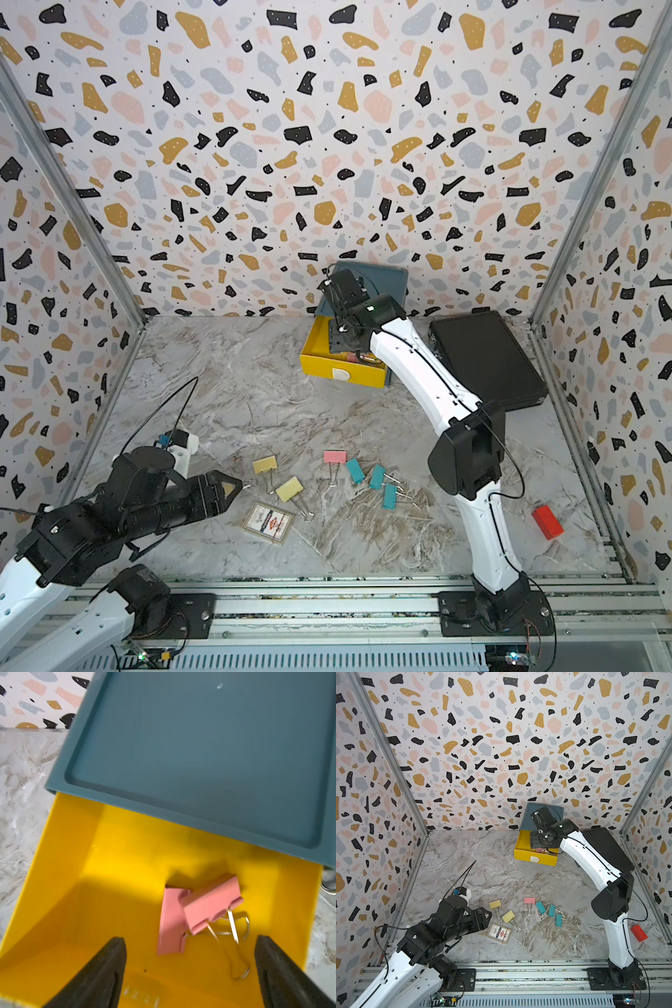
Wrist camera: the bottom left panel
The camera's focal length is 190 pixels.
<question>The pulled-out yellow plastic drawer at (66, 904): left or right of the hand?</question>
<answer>Left for the pulled-out yellow plastic drawer at (66, 904).</answer>
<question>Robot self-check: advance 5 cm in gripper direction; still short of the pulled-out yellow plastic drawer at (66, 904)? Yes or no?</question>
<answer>Yes</answer>
